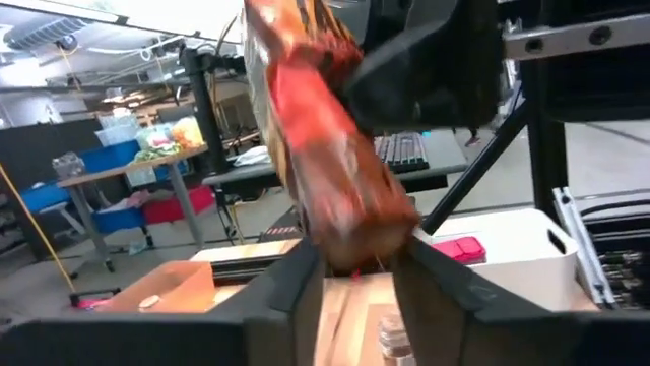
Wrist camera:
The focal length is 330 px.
Prompt: Suppose we store range-from-camera for the packet at (303, 56) and the jar at (393, 339). Which gets the maximum of the two ranges, the jar at (393, 339) or the packet at (303, 56)?
[A] the packet [B] the jar
Response: [B]

Prompt: If the arm drove the camera straight at either of the jar at (393, 339) or the packet at (303, 56) at the same speed, which would leave more time to stop before impact?
[A] the jar [B] the packet
Response: [A]

Prompt: Suppose a hand presses on the camera-view left side of the jar at (393, 339) and shoves it sideways; will the jar at (393, 339) go toward the gripper or away from the gripper?
[A] toward the gripper [B] away from the gripper
Response: [B]

